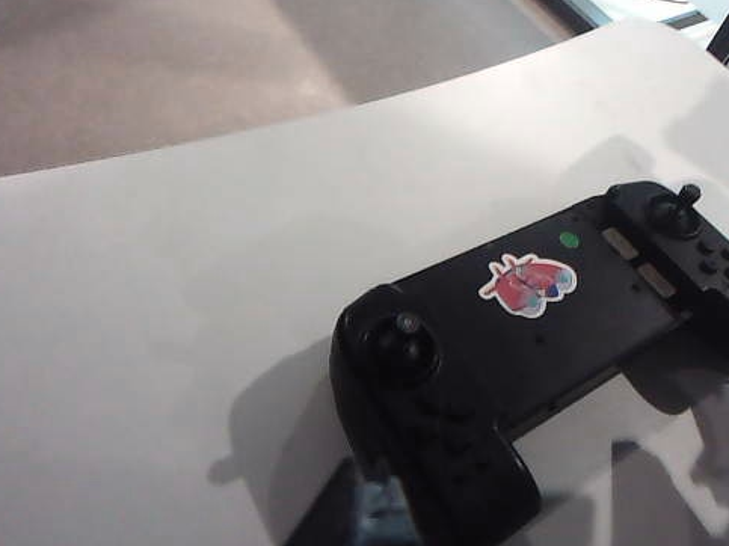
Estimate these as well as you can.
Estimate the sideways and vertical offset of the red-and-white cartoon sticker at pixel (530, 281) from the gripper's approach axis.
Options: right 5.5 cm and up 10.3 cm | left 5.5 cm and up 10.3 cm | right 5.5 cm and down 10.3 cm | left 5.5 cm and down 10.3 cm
right 5.5 cm and down 10.3 cm
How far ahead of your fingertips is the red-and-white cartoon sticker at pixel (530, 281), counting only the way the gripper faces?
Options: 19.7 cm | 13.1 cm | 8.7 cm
19.7 cm
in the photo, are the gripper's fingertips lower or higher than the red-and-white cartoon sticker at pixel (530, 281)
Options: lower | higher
lower
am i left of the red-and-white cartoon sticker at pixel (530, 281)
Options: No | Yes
Yes
